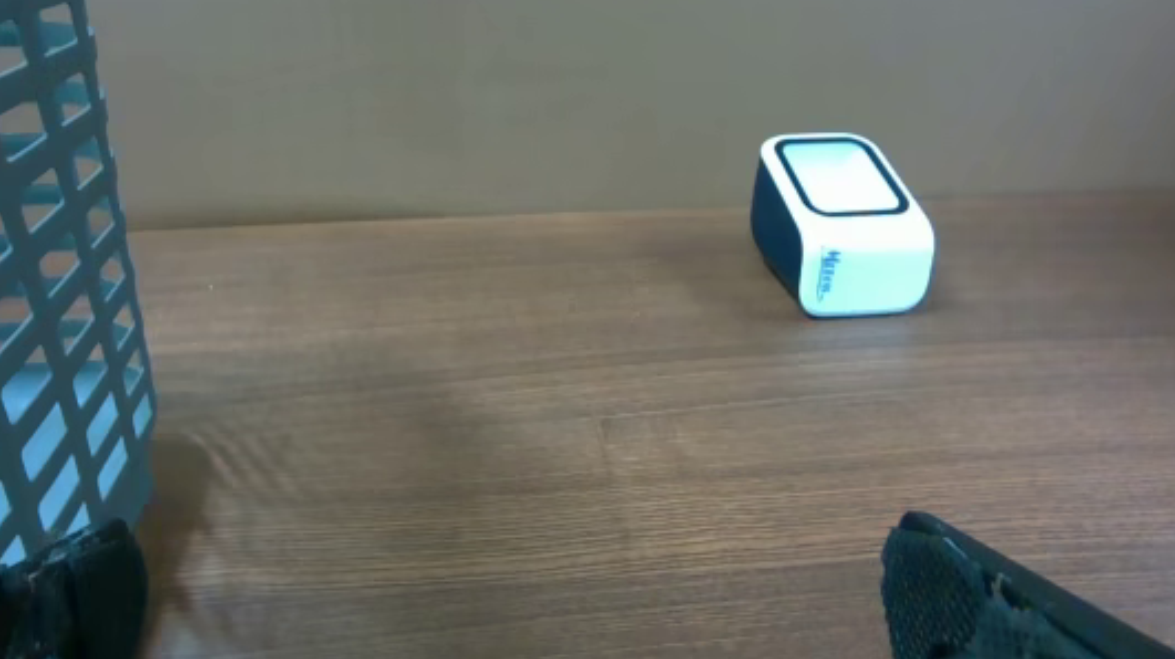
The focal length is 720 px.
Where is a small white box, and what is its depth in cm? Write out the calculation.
Position in the image: (841, 233)
Edges: (751, 224), (930, 224)
Size in the image = 930 - 751 = 179 px
Real size ~ 12.0 cm
Depth = focal length * real size / size in the image = 720 * 12.0 / 179 = 48.3 cm
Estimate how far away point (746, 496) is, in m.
0.337
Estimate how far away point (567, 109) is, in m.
0.594
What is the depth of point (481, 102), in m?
0.587
